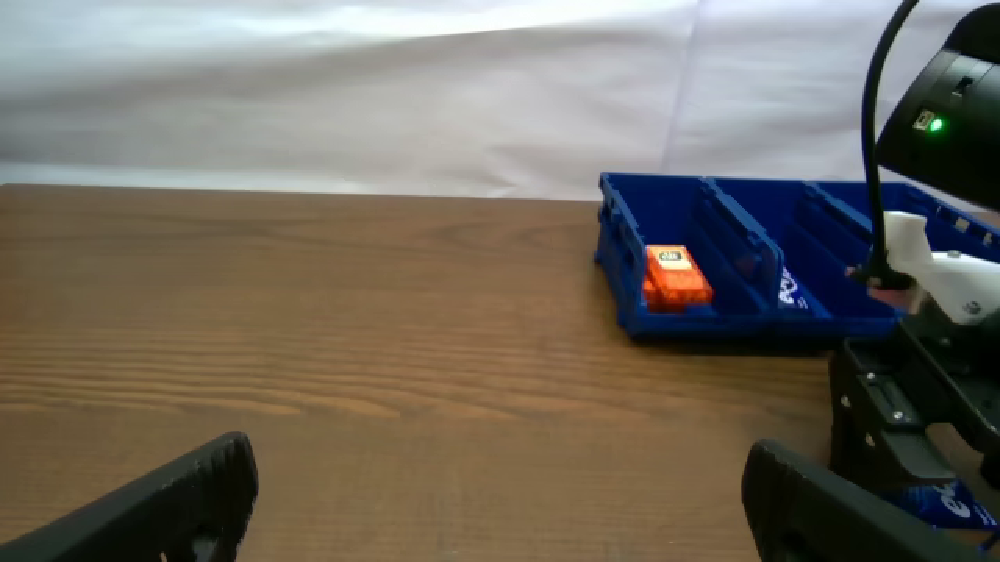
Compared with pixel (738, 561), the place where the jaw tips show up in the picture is higher.
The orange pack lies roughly 32 cm from the fingertips.
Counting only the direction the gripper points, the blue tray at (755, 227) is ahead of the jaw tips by 29 cm.
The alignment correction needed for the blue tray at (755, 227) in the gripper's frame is 18 cm to the right and 6 cm down.
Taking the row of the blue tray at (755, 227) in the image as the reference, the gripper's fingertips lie below it.
